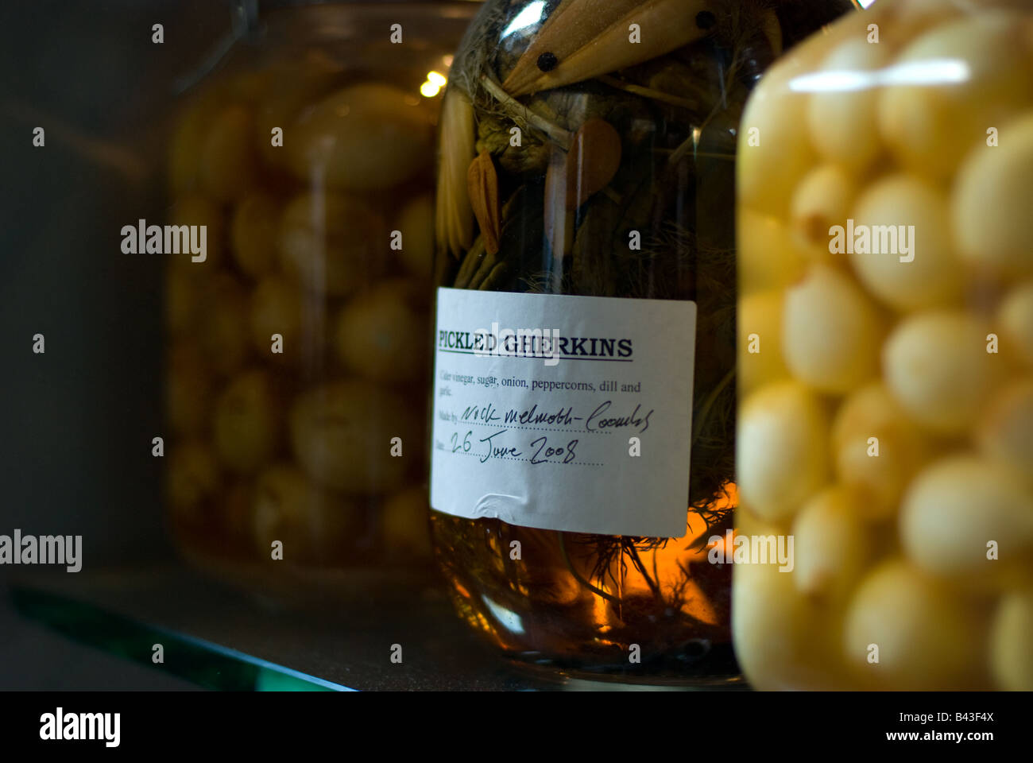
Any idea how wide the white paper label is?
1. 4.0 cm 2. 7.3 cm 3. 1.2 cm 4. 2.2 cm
2.
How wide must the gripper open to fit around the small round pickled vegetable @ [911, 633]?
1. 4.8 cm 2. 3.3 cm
2.
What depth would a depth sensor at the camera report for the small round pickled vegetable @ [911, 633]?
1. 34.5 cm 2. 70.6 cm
1.
